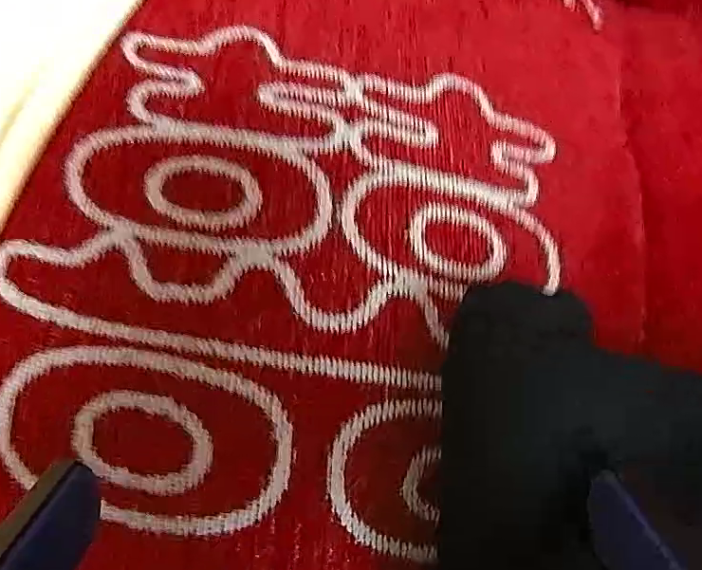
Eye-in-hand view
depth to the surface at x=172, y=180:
162 mm
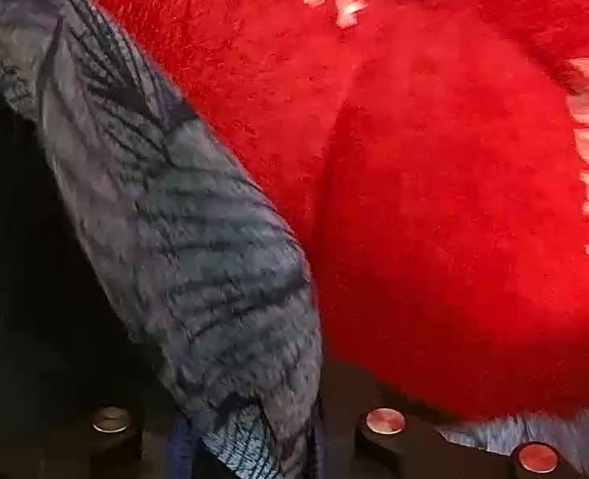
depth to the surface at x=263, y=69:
234 mm
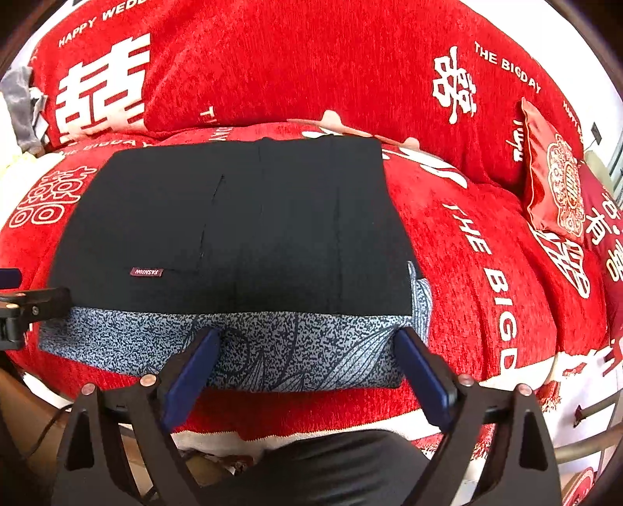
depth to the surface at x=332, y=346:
116 mm
